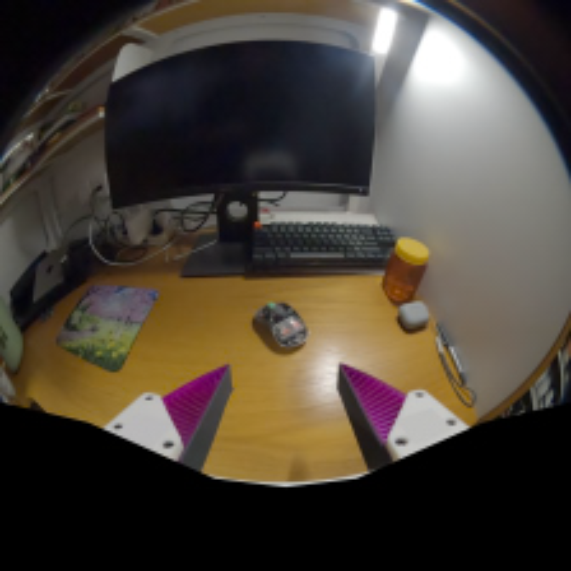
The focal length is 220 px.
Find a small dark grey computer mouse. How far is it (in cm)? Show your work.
Location: (281, 325)
Edges: (262, 308), (300, 346)
Span in pixels = √((300 − 262)² + (346 − 308)²) = 54 px
True span ≈ 8.8 cm
Depth = focal length × true span / span in pixels = 220 × 8.8 / 54 = 35.9 cm
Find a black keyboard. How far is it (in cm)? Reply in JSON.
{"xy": [279, 245], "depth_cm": 47.5}
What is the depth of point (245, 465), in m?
0.202
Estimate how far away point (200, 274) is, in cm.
46.8
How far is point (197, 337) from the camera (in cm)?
35.2
